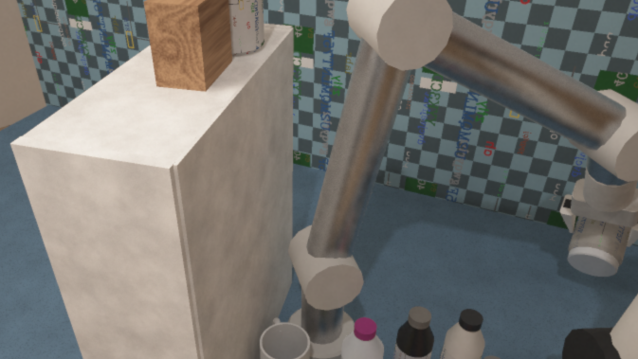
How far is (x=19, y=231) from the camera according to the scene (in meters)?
1.090

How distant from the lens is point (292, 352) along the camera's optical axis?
821 mm

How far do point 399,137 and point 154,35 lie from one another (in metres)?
0.743

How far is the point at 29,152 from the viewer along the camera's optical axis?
46.2 centimetres

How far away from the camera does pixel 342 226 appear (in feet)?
2.349

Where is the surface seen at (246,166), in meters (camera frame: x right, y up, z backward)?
(-0.084, 0.015, -0.623)

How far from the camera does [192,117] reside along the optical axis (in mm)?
513

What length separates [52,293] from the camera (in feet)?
3.114

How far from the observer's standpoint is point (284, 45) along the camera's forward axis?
2.332 ft

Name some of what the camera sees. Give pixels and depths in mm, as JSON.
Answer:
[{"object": "bottle", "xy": [460, 356], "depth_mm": 750}]

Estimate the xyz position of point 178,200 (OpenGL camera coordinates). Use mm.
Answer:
(-121, -18, -462)

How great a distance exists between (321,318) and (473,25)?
1.484 ft

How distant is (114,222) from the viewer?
48.5cm

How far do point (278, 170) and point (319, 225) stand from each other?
0.103 metres
